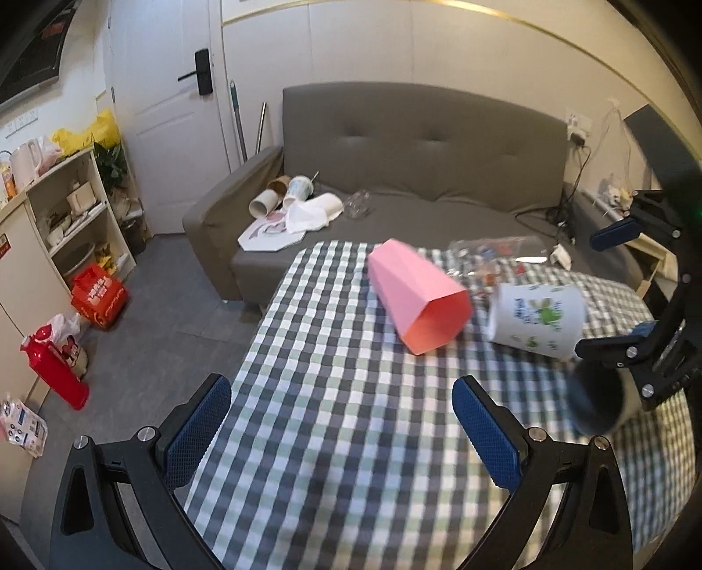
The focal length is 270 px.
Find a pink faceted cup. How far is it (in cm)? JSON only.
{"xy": [417, 299], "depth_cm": 18.9}
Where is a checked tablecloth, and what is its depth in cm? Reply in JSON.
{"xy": [334, 421], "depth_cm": 18.0}
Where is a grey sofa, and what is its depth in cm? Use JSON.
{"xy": [420, 149], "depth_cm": 85.2}
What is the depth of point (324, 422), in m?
0.180
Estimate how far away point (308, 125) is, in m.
0.880
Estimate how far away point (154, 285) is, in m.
1.152
